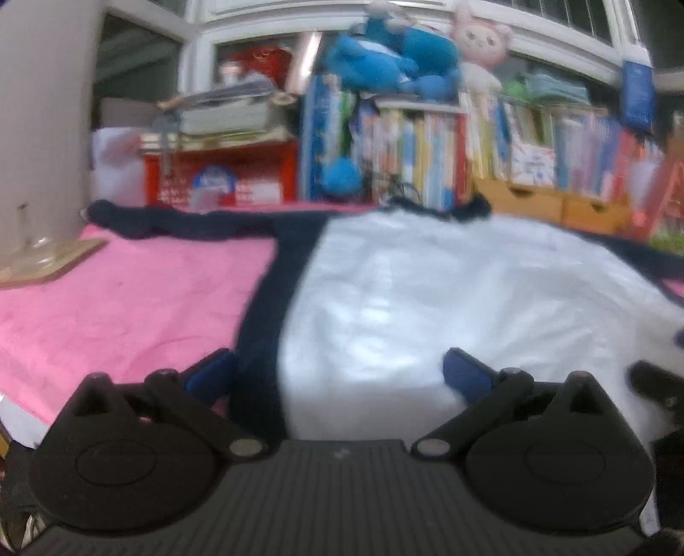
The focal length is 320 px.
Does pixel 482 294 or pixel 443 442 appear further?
pixel 482 294

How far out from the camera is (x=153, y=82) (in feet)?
1.96

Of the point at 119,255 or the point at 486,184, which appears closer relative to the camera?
the point at 119,255

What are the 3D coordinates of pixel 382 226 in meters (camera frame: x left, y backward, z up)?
(-0.053, -0.399, 0.063)

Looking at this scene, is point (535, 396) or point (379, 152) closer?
point (535, 396)

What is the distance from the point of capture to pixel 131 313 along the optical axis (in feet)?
0.63

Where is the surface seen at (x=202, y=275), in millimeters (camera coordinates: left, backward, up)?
(122, -262, 0)

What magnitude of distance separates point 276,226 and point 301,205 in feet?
0.87

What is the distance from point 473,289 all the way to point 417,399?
0.11 metres

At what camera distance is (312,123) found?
23.18 inches

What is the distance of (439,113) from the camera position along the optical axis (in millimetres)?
600

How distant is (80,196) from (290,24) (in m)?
0.69

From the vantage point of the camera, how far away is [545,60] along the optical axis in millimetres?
620

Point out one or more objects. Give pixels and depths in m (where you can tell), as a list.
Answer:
- glass (46, 257)
- red crate (221, 175): 0.617 m
- pink bedcover (128, 308): 0.196 m

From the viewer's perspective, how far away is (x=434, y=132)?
0.62m

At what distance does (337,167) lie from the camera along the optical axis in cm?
58.4

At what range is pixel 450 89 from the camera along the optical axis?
23.12 inches

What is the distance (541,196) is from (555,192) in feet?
0.14
